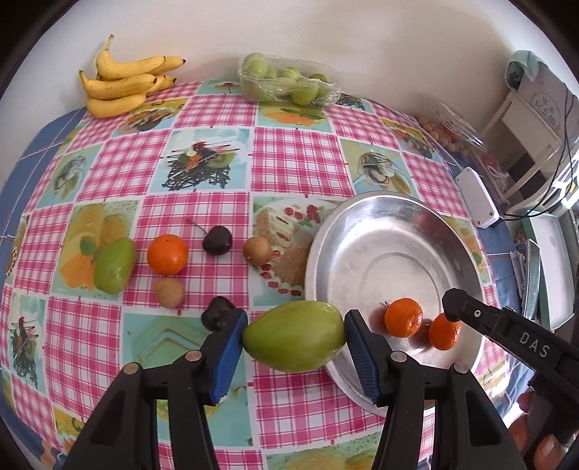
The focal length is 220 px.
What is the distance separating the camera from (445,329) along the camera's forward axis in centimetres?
17.4

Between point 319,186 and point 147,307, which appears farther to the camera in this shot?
point 319,186

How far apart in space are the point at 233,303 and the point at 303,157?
0.20m

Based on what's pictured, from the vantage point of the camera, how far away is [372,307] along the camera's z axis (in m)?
0.20

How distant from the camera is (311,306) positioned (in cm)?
10.9

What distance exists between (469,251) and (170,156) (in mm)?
401

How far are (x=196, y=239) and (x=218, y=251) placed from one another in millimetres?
34

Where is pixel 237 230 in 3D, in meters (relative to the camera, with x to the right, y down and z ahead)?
(-0.054, -0.023, 0.209)

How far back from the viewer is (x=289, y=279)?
199 millimetres

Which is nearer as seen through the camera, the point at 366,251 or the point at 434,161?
the point at 366,251

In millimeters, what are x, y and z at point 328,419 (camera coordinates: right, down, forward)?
(30, 142, 151)

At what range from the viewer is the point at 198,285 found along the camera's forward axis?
0.593 ft

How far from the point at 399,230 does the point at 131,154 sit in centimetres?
36.8

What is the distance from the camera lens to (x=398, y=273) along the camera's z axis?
225mm

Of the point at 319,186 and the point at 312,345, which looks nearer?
the point at 312,345

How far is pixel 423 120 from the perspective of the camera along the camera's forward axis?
405mm

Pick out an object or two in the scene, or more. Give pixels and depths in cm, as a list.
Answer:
- stemmed cherry (217,239): 18.2 cm
- tangerine (167,254): 15.8 cm
- steel bowl (369,217): 23.0 cm
- green mango (294,337): 9.7 cm

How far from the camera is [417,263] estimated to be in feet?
0.77
